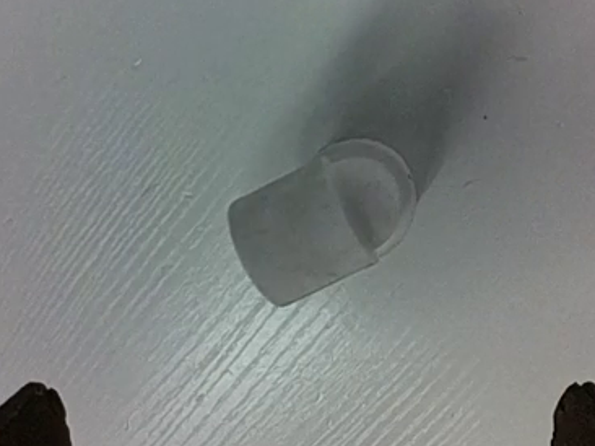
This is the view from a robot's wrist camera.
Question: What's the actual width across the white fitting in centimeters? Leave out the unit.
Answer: 3.2

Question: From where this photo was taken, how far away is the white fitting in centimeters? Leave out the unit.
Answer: 14.3

